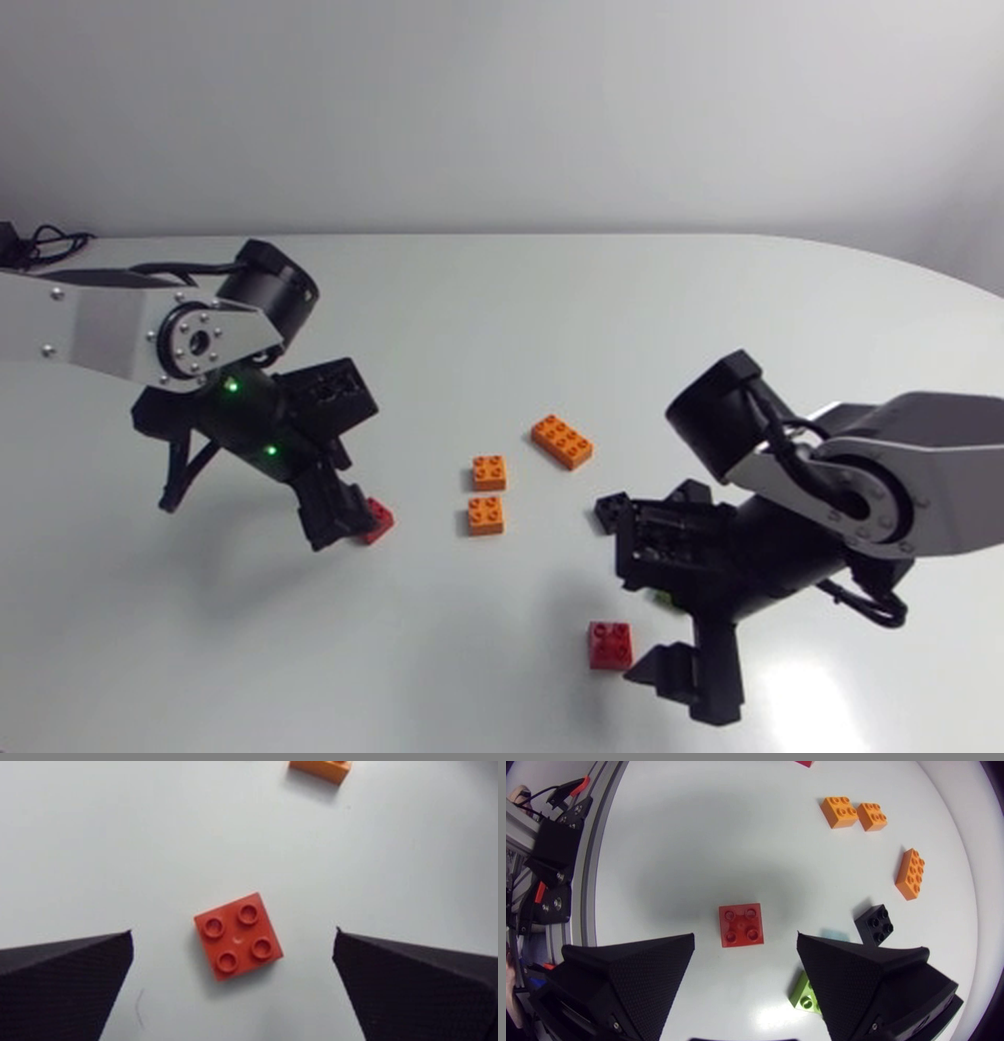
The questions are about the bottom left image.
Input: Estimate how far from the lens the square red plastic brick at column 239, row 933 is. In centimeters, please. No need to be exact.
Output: 14 centimeters
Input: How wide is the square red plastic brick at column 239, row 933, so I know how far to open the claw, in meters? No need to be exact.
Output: 0.03 meters
